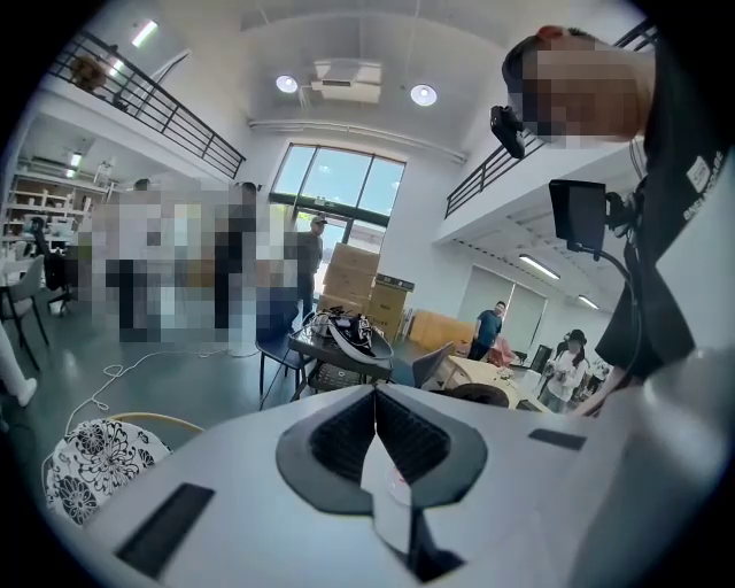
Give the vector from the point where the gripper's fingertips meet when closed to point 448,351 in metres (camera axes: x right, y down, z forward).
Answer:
(0.611, 0.394, 1.147)

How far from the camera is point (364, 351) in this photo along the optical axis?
3.313 ft

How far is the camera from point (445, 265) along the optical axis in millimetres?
3959

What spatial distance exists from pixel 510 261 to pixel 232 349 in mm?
5634

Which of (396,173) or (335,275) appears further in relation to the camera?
(396,173)

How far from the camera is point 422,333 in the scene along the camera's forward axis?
3.740 metres

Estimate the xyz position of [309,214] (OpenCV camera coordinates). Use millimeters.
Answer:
(-1609, -2175, 4254)

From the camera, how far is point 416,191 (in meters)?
3.797

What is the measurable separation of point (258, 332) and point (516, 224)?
3.451m

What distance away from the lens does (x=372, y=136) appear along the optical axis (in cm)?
351.5

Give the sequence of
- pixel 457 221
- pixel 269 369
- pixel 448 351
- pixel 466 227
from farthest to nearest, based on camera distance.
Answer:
pixel 457 221, pixel 466 227, pixel 269 369, pixel 448 351

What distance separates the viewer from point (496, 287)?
399.7cm

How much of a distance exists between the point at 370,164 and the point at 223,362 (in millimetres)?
5135

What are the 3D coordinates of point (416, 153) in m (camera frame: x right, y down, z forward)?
(1.206, -3.679, 3.663)

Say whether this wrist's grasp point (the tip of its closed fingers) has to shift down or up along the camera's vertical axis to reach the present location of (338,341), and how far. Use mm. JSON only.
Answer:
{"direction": "down", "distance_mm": 197}

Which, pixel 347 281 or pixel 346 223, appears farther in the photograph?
pixel 346 223

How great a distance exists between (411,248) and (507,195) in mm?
2511

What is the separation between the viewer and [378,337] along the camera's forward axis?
111.0 cm

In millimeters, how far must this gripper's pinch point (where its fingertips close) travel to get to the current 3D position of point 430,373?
1278

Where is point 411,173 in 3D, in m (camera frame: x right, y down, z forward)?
(1.050, -3.035, 3.749)

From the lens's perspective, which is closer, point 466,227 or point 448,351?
point 448,351

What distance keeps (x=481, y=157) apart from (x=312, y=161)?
4284mm

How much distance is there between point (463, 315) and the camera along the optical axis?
13.466 feet

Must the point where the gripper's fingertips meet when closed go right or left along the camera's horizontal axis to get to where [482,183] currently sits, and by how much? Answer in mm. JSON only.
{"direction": "right", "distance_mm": 1858}

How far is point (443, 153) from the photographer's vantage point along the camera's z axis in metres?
3.366

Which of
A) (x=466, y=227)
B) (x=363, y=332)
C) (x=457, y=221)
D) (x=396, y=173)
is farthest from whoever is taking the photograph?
(x=396, y=173)

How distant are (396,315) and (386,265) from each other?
1563 mm
